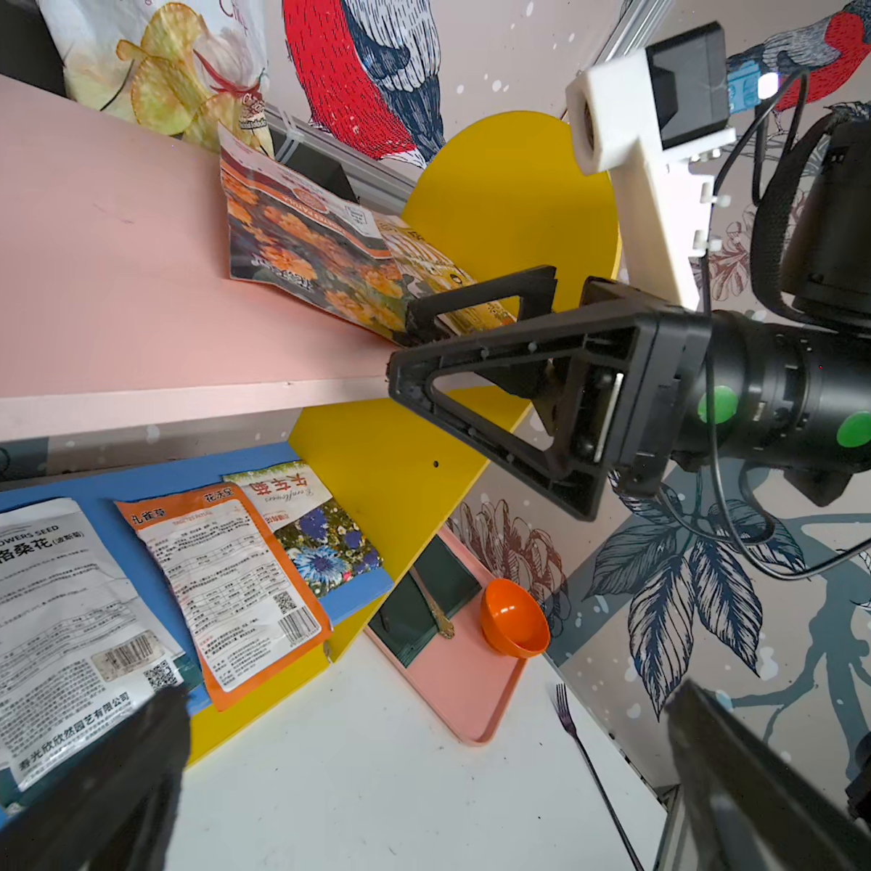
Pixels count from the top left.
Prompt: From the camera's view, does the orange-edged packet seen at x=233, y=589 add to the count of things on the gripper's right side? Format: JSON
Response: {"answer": "no"}

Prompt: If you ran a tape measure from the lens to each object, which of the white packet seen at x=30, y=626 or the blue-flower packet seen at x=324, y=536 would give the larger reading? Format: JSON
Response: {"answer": "the blue-flower packet"}

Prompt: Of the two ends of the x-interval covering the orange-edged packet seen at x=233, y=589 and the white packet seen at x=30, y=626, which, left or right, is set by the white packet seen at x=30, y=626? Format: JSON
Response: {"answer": "left"}

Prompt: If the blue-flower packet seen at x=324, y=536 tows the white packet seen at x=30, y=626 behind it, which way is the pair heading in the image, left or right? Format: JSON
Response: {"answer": "right"}

